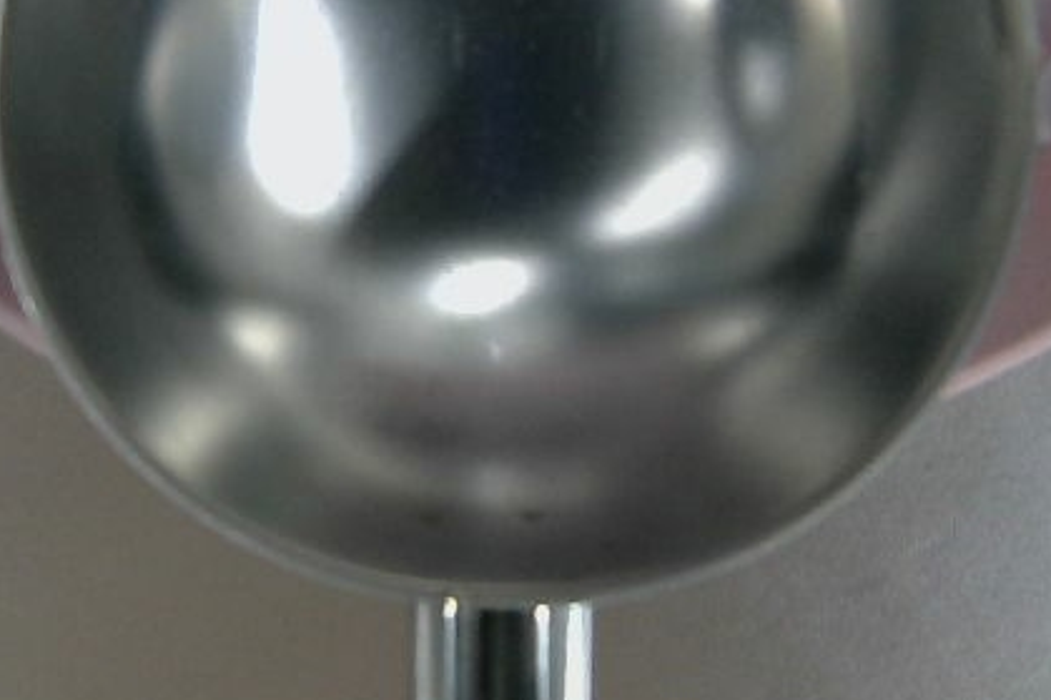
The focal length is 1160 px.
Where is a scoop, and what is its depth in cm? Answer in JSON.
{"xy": [510, 56], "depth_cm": 11.4}
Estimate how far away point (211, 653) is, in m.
0.336
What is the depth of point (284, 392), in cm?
11.6
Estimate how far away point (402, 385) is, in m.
0.114
